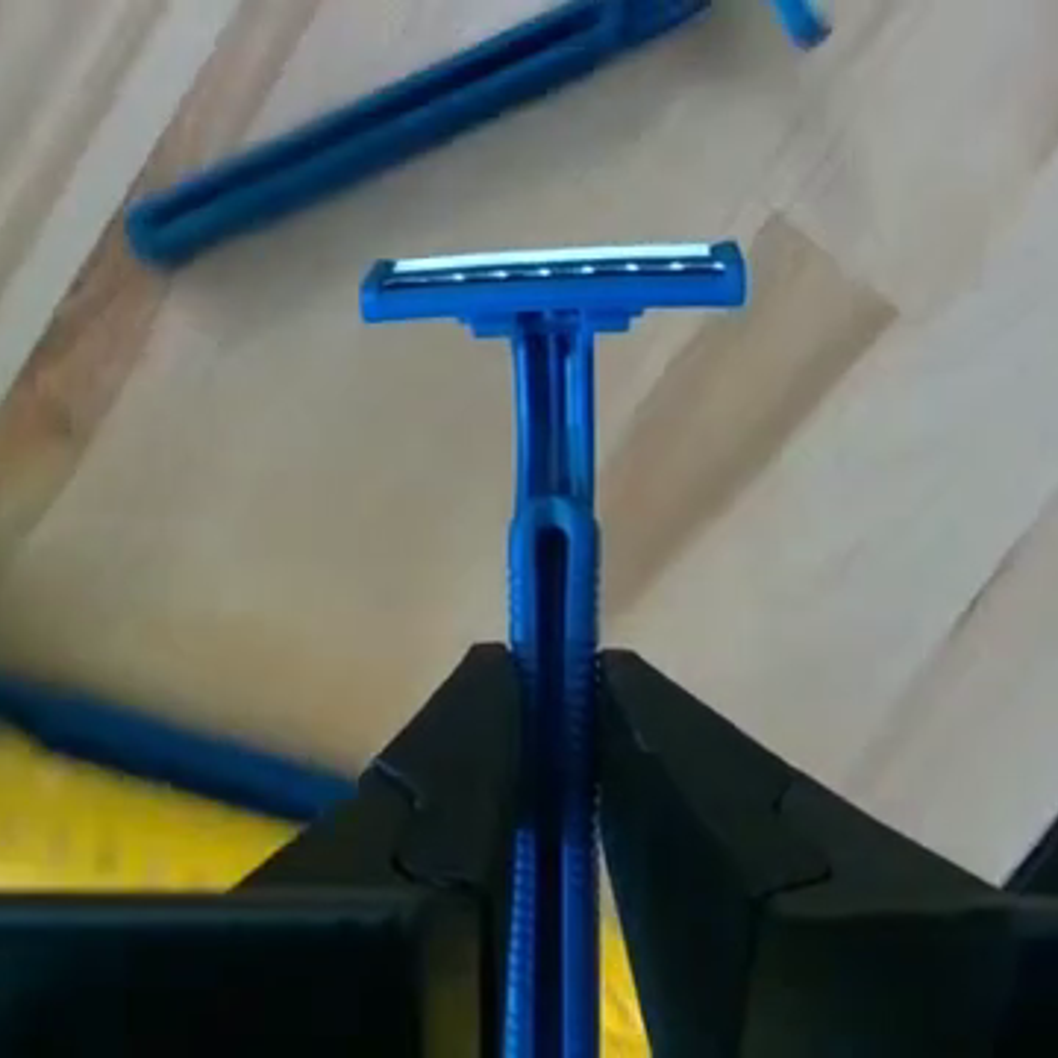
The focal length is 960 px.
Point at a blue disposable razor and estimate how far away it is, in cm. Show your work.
Pixel: (436, 104)
Opposite edges: (400, 79), (431, 146)
Span in pixels = √((431 − 400)² + (146 − 79)²) = 74 px
Real span ≈ 1.1 cm
Depth = focal length × real span / span in pixels = 960 × 1.1 / 74 = 14.3 cm
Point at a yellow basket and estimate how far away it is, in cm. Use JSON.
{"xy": [13, 821], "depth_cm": 14.3}
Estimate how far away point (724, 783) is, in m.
0.07
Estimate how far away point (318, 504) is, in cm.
17.4
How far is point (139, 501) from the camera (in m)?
0.17
